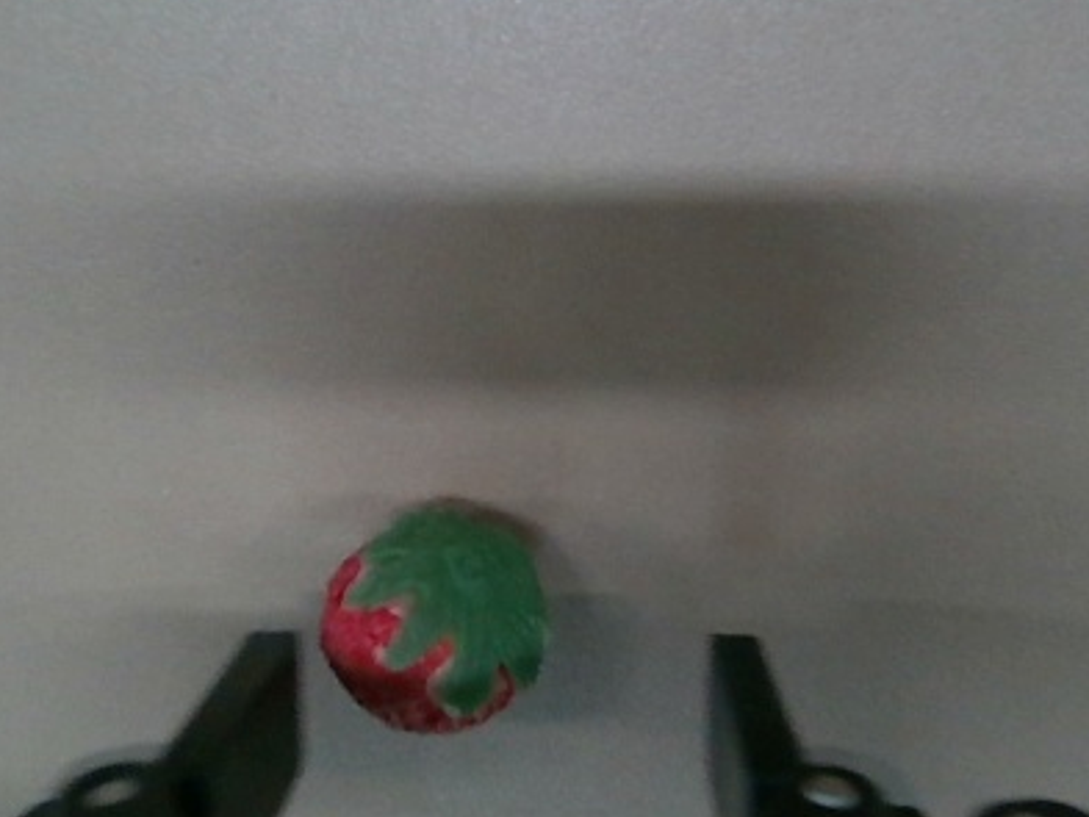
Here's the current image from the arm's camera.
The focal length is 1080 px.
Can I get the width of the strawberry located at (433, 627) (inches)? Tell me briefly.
The real-world width of the strawberry located at (433, 627) is close to 1.2 inches.
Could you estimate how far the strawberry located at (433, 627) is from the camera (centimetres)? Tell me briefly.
The distance between the lens and the strawberry located at (433, 627) is 14.0 centimetres.
